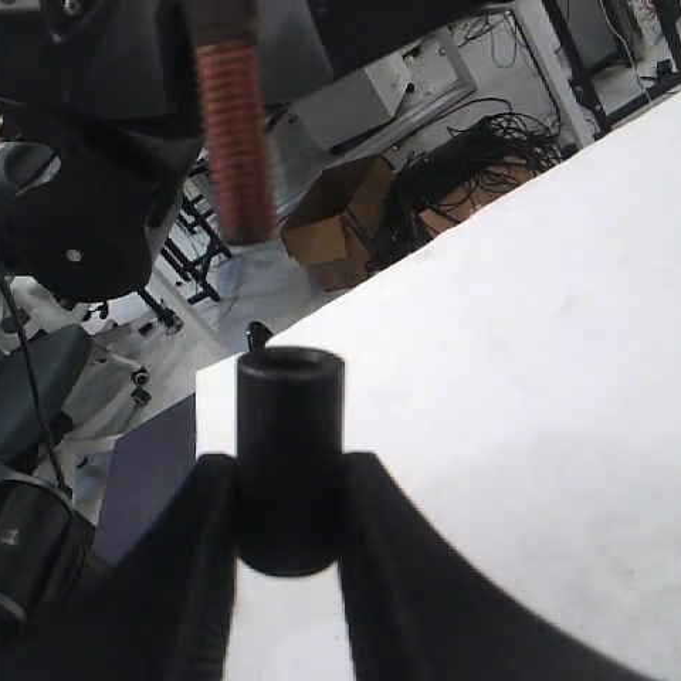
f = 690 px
A gripper closing on the sleeve needs an opening of about 1.6 centimetres.
Physically, the sleeve is about 3.6 centimetres in length.
